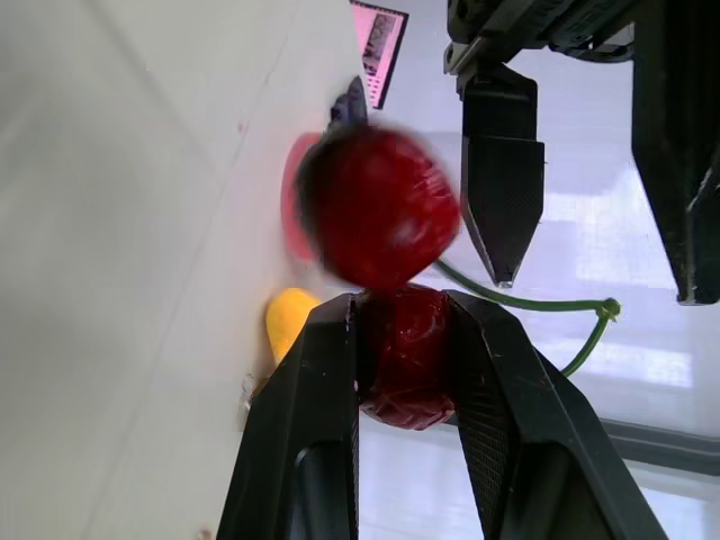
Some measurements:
Q: Give the depth of the spot at (332, 333) relative to the camera.
A: 7.7 centimeters
Q: So how far away from us is the spot at (198, 113) in this picture?
A: 32.9 centimeters
Q: Need the closer of the spot at (675, 108) and the spot at (134, 394) to the camera.
A: the spot at (675, 108)
Q: Could you estimate how far the spot at (453, 72) is from the camera?
A: 15.9 centimeters
Q: Given 3.9 centimeters, is the spot at (690, 218) nearer the camera than that? (yes/no)
A: no
Q: Does the spot at (401, 259) lie beyond 6 centimeters of the camera? (yes/no)
A: yes
